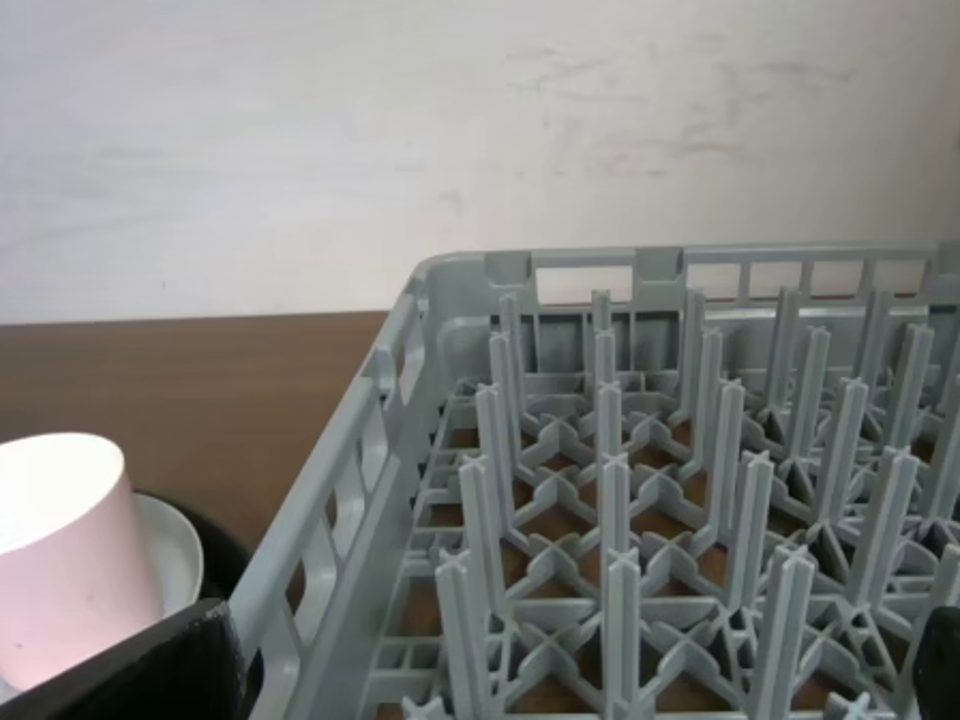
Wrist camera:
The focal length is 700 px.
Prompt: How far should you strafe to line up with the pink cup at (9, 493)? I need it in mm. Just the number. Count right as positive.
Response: -231

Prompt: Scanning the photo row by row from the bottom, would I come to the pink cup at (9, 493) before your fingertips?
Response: no

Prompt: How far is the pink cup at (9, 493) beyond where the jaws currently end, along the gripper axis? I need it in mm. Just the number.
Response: 165

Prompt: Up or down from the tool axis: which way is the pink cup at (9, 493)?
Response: down

